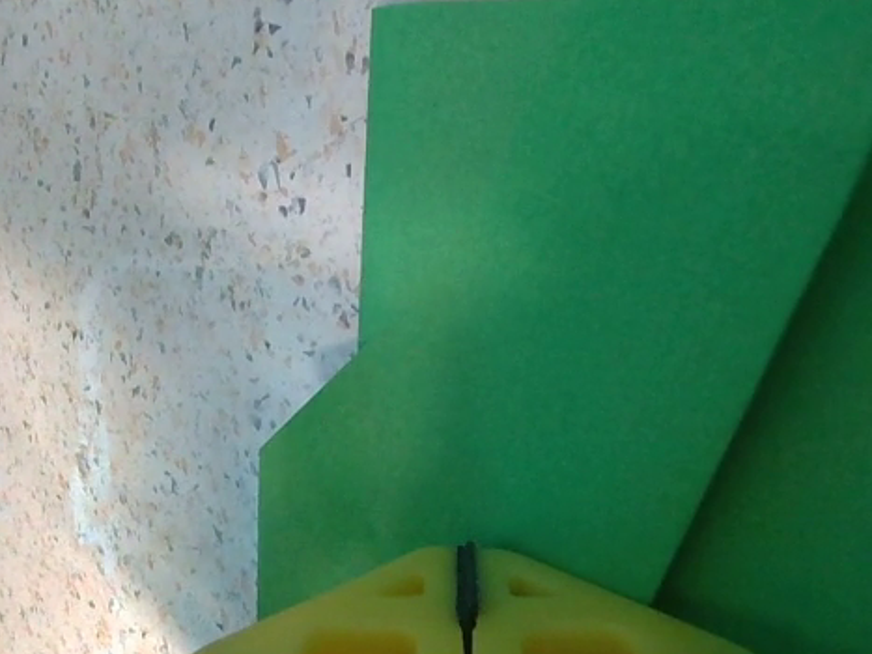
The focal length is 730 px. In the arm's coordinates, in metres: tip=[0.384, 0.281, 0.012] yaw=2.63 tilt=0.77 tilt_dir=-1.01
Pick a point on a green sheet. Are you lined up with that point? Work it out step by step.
Green sheet: pixel (869, 546)
Where the gripper would land, going straight down: (481, 580)
Error right in the picture ≈ 0.045 m
Error up in the picture ≈ 0.018 m
Picture right, in the arm's axes = (cos(yaw), sin(yaw)) = (cos(2.63), sin(2.63)) = (-0.872, 0.490)
Picture up, in the arm's axes = (-sin(yaw), cos(yaw)) = (-0.490, -0.872)
Move = error right × picture right + error up × picture up = 0.045 × (-0.872, 0.490) + 0.018 × (-0.490, -0.872) = (-0.048, 0.006) m
Target = tip + move = (0.384, 0.281) + (-0.048, 0.006) = (0.336, 0.287) m
Length of the move = √((-0.048)² + 0.006²) = 0.048 m
Lined up (within 0.02 m)? 0.048 ≥ 0.02, so no
